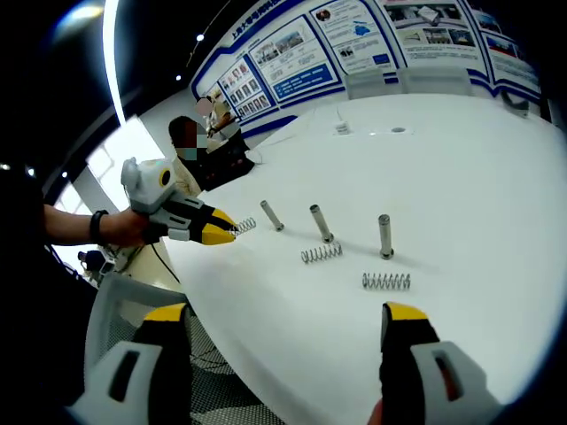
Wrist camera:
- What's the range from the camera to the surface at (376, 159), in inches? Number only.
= 13.3
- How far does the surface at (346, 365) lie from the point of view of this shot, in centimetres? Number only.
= 12.4
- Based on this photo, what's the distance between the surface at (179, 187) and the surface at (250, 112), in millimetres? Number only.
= 2897
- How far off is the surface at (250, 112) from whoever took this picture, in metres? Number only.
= 3.104
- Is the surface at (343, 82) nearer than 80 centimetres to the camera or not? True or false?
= false
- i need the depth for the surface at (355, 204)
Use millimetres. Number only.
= 276
